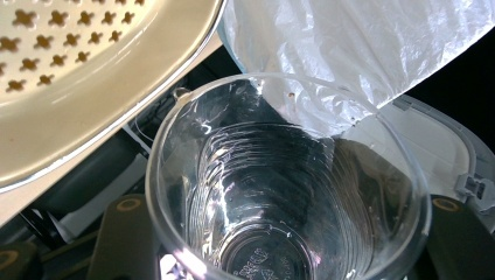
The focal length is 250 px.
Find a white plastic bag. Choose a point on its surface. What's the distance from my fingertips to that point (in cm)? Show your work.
Where the fingertips would meet: at (267, 154), depth ≈ 11.2 cm
White plastic bag: at (370, 44), depth ≈ 17.1 cm
Ahead = object depth - fingertip depth = 17.1 - 11.2 = 5.9 cm
Right of the fingertips ≈ 7.5 cm
Down from the fingertips ≈ -7.1 cm
Distance = sqrt(ahead^2 + right^2 + down^2) = sqrt(5.9^2 + 7.5^2 + (-7.1)^2) = 11.9 cm
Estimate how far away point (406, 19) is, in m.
0.155
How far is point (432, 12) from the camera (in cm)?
14.9
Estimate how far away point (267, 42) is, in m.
0.192
